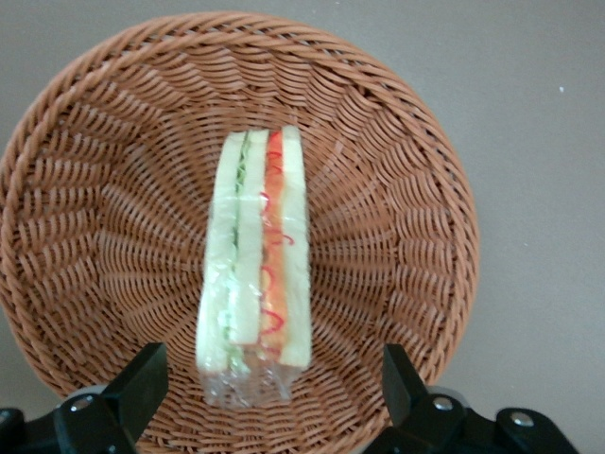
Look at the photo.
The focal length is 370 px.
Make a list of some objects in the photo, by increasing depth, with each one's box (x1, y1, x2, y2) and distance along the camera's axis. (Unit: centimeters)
- wrapped sandwich: [196, 126, 311, 407]; 15.3 cm
- brown wicker basket: [0, 12, 478, 454]; 25.3 cm

